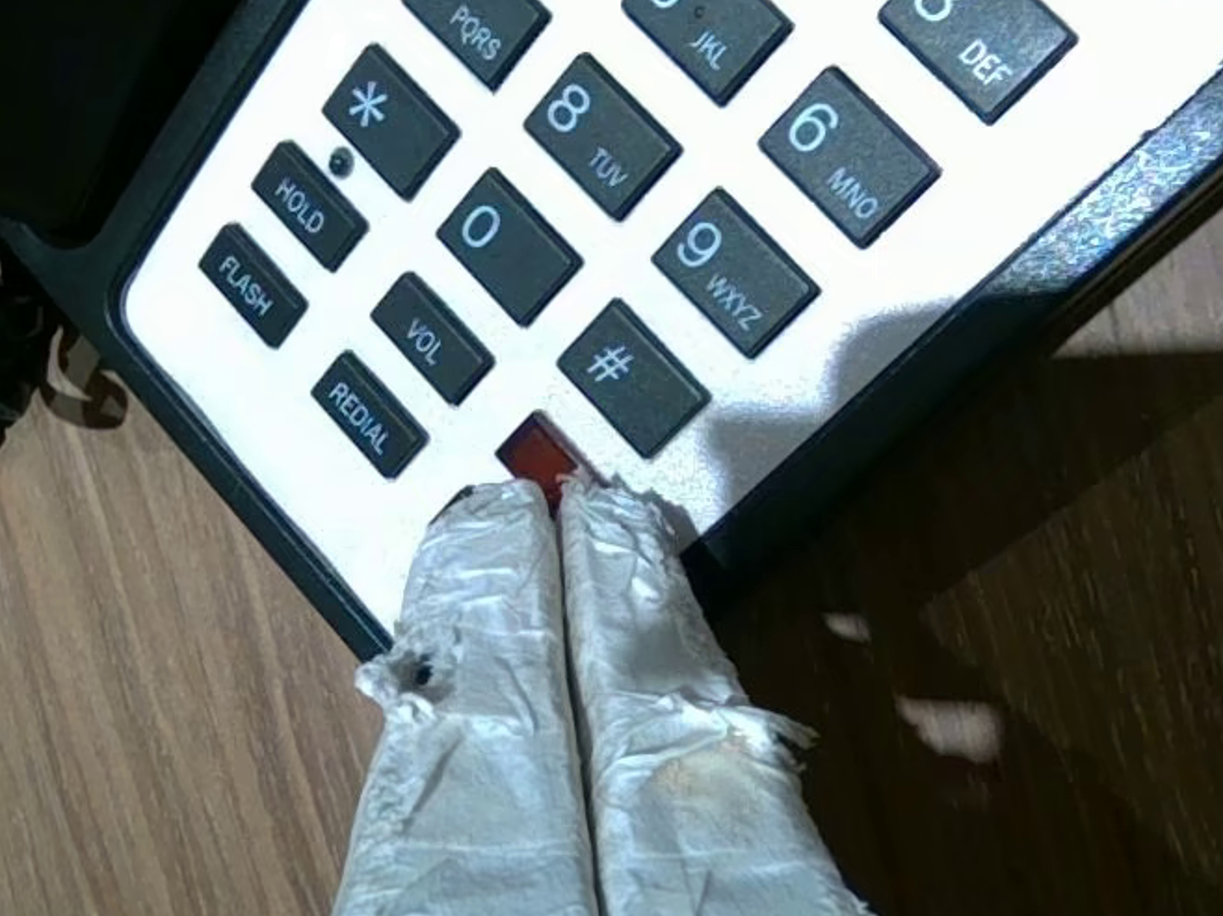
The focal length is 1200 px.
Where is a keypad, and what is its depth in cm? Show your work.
Position in the image: (595, 130)
Edges: (552, 88), (650, 185)
Apparent size = sqrt((650 - 552)**2 + (185 - 88)**2) = 138 px
Real size ~ 1.5 cm
Distance = focal length * real size / apparent size = 1200 * 1.5 / 138 = 13.0 cm
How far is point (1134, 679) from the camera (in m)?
0.148
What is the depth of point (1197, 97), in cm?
10.5
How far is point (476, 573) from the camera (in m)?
0.110
